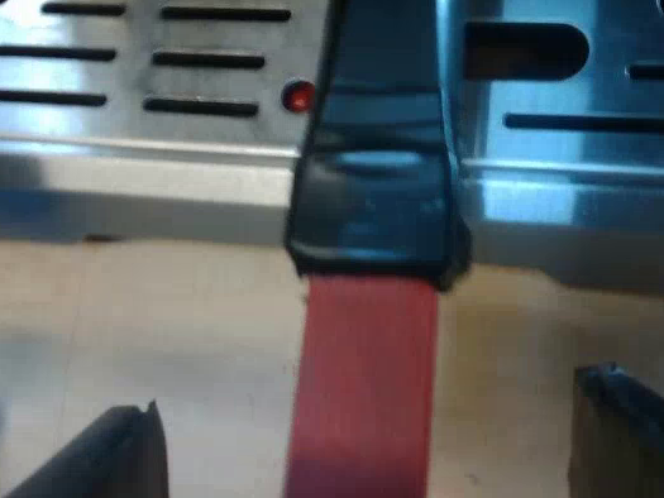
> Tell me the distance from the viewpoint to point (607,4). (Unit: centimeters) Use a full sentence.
The camera is separated from point (607,4) by 22.3 cm.
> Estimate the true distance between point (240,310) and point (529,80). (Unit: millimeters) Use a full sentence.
Point (529,80) lies at a distance from point (240,310) of about 126 mm.
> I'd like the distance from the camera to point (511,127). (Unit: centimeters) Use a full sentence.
Point (511,127) is at a depth of 22.1 cm.
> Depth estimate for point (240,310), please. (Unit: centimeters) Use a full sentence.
Point (240,310) is at a depth of 27.8 cm.
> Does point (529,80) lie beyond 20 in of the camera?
Nope.
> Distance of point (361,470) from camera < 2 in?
Nope.
